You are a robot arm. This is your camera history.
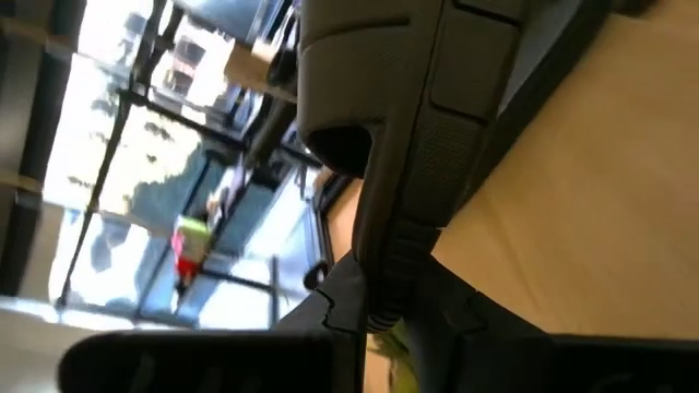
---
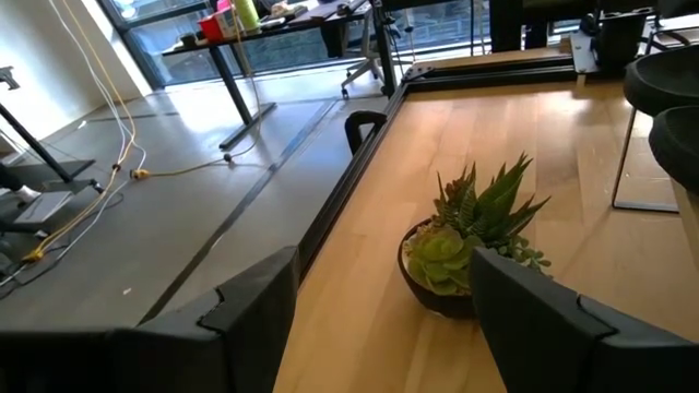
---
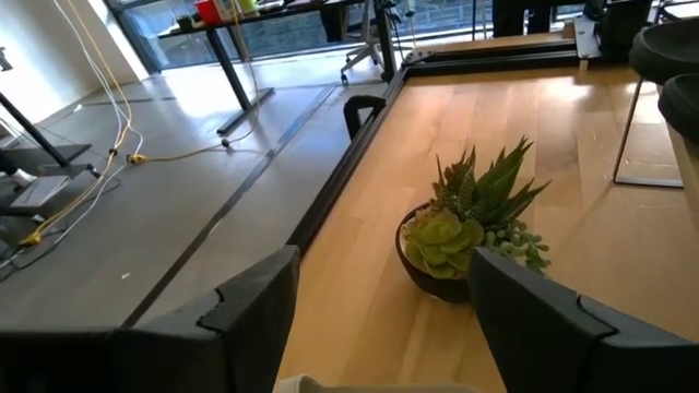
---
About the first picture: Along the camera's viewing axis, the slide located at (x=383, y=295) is 0.3 feet out.
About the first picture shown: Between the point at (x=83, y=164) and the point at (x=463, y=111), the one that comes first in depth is the point at (x=463, y=111).
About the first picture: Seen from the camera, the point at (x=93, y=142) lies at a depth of 10.3 feet.
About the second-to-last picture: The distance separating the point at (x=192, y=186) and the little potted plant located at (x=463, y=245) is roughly 8.4 feet.
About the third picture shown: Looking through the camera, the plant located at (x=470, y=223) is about 1.0 feet away.
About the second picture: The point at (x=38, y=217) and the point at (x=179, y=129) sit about 4.6 feet from each other.
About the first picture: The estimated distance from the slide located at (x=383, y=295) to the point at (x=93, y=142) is 12.7 feet.
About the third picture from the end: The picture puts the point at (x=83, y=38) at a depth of 8.9 feet.
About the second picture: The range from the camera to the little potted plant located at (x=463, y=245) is 1.0 feet.
